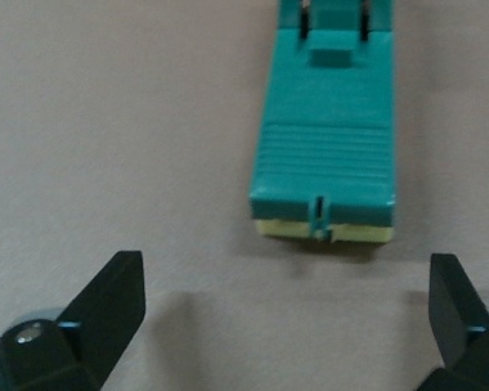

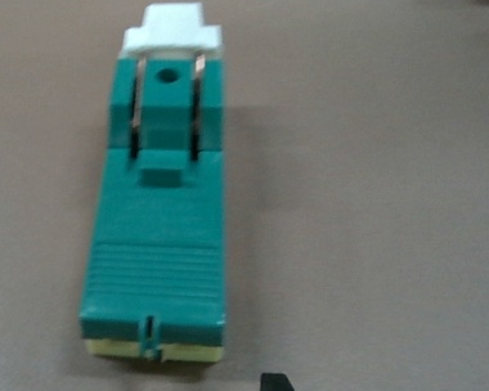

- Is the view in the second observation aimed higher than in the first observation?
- Yes.
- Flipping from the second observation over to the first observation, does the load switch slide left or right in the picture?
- Right.
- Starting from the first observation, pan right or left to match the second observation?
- Right.
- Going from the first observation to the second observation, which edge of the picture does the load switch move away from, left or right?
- Right.
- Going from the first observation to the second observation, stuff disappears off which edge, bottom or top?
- Bottom.
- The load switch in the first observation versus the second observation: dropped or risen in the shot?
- Risen.
